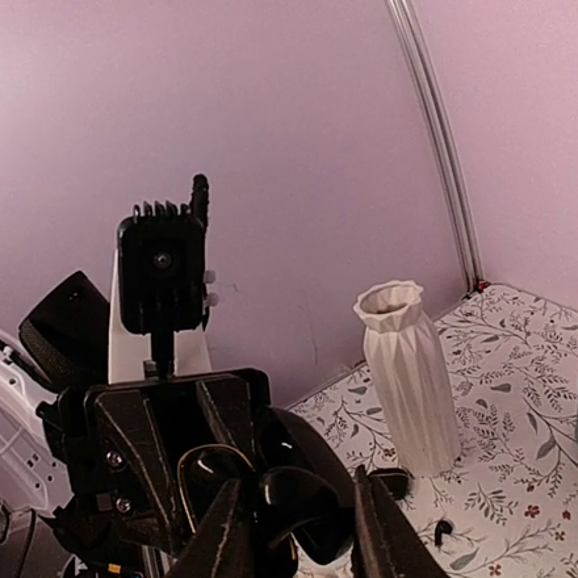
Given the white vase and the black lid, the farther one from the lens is the white vase.
